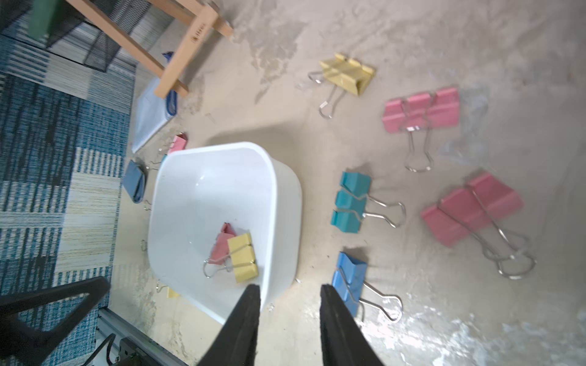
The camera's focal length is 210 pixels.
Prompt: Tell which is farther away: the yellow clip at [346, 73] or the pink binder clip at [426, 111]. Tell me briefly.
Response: The farther one is the yellow clip.

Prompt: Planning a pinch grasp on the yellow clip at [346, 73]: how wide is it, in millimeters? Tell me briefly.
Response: Looks like 29 mm.

